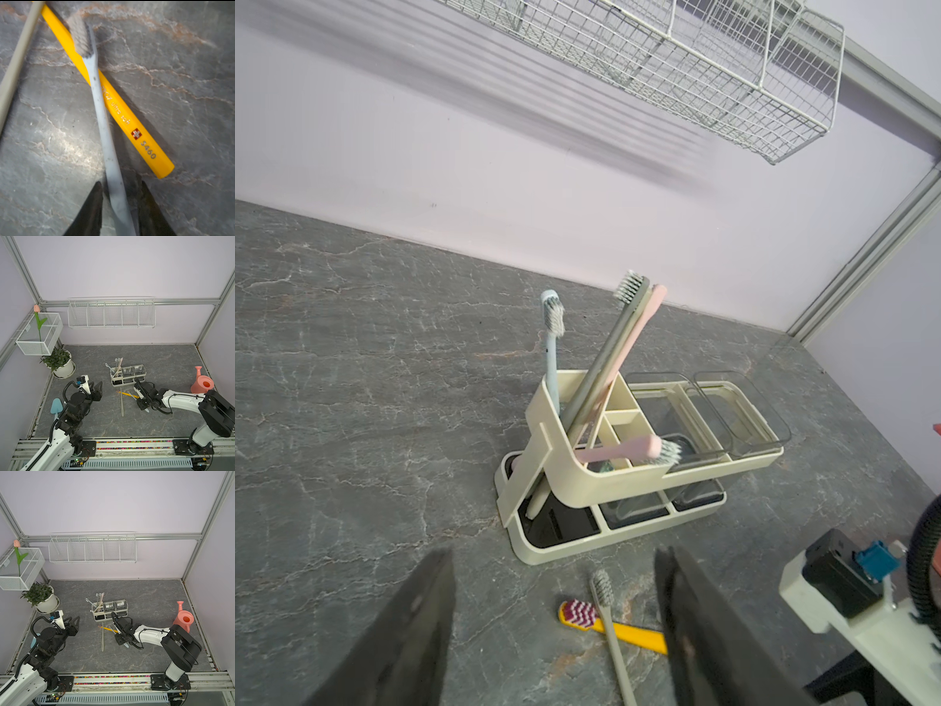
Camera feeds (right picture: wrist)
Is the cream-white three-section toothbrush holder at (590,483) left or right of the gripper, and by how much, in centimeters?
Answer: right 2.5
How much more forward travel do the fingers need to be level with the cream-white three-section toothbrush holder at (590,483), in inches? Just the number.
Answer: 4.5
